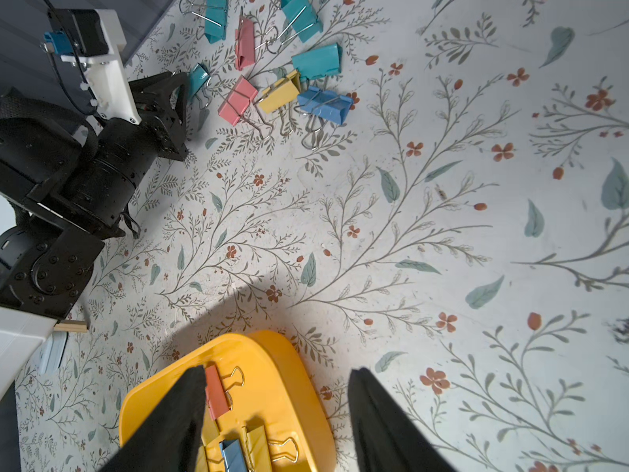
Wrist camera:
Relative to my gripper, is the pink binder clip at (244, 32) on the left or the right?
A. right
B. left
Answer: B. left
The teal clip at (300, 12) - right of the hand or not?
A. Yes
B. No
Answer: A. Yes
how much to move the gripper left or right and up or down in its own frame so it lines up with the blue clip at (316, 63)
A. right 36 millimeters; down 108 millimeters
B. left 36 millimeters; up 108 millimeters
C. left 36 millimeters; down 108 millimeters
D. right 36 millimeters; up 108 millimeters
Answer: D. right 36 millimeters; up 108 millimeters
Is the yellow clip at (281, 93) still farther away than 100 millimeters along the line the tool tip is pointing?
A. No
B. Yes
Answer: B. Yes
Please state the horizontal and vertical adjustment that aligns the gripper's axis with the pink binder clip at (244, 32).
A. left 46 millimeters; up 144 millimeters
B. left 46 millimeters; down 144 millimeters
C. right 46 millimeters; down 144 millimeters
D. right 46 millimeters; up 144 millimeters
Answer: A. left 46 millimeters; up 144 millimeters
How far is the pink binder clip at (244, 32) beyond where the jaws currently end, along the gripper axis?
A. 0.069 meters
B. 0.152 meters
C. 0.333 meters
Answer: C. 0.333 meters
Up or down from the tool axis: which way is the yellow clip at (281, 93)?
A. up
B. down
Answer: A. up
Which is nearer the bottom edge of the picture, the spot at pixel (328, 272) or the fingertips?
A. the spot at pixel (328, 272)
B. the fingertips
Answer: B. the fingertips
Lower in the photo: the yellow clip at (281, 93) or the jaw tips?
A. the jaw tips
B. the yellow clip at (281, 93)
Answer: A. the jaw tips
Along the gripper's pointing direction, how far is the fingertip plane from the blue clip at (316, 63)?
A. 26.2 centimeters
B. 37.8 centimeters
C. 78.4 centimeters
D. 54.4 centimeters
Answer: A. 26.2 centimeters
